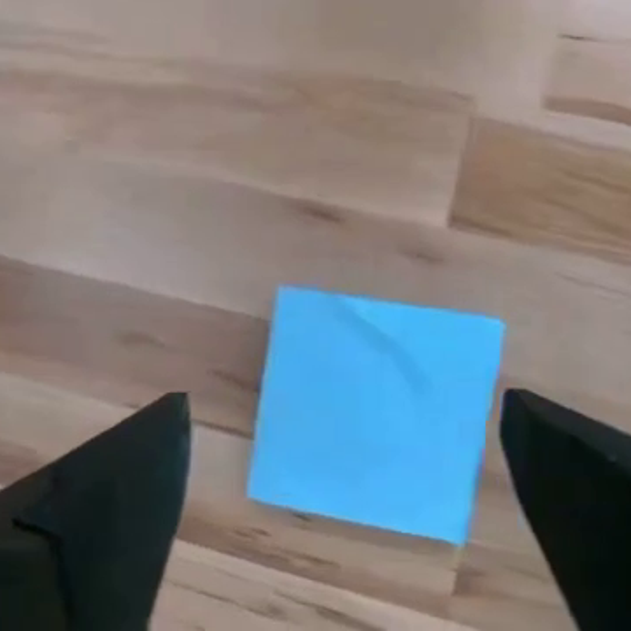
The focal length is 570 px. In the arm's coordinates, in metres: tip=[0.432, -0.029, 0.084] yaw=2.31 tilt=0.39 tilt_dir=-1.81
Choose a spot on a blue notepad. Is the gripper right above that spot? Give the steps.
Blue notepad: at (377, 412)
Spot straight below the gripper: (387, 365)
Error right in the picture ≈ -0.003 m
Error up in the picture ≈ -0.016 m
Picture right, in the arm's axes = (cos(yaw), sin(yaw)) = (cos(2.31), sin(2.31)) = (-0.674, 0.739)
Picture up, in the arm's axes = (-sin(yaw), cos(yaw)) = (-0.739, -0.674)
Move = error right × picture right + error up × picture up = -0.003 × (-0.674, 0.739) + (-0.016) × (-0.739, -0.674) = (0.014, 0.009) m
Goal = tip + move = (0.432, -0.029) + (0.014, 0.009) = (0.446, -0.020) m
Length of the move = √(0.014² + 0.009²) = 0.017 m
Lined up (within 0.02 m)? 0.017 < 0.02, so yes
